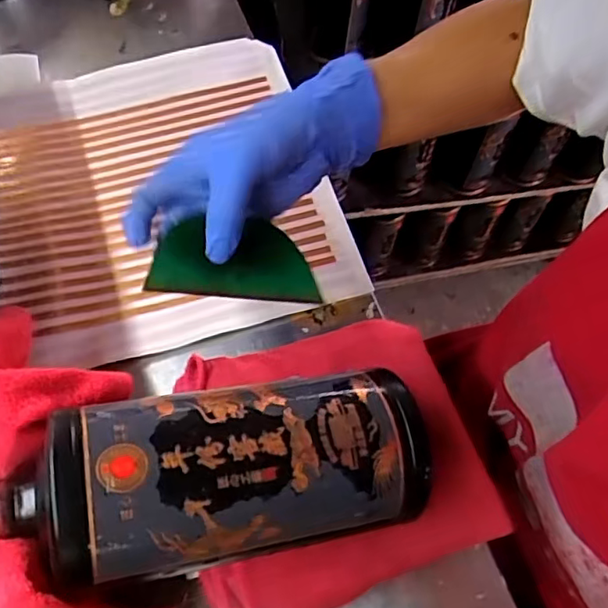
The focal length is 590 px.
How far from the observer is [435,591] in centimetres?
35.3

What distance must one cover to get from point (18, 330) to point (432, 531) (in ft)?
0.846

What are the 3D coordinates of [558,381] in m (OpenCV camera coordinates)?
(0.142, 0.043, 0.330)

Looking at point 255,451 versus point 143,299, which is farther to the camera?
point 143,299

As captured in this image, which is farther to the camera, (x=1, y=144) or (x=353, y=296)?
(x=1, y=144)

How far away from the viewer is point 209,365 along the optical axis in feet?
1.246

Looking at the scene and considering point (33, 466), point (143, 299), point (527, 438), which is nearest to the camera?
point (33, 466)

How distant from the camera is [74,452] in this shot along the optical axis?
0.255 m

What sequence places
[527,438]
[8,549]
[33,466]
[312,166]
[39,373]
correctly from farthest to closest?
[527,438]
[312,166]
[39,373]
[33,466]
[8,549]

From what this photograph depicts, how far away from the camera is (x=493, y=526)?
1.056ft

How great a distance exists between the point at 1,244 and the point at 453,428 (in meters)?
0.366

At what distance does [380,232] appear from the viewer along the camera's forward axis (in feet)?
3.076

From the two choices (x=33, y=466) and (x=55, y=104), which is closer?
(x=33, y=466)

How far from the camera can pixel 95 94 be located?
54.2 centimetres

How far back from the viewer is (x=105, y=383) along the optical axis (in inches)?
12.80

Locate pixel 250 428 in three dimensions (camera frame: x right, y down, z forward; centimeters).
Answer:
(-2.3, 5.4, 25.8)

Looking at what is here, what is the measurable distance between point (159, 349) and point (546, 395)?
0.847ft

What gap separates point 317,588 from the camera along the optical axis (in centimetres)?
31.4

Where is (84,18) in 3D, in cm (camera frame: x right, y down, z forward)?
(-22.4, -29.2, 60.4)

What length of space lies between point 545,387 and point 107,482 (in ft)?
0.799

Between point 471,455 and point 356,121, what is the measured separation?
20.6cm

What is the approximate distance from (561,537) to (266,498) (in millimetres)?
172

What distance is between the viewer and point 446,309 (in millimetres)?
1173
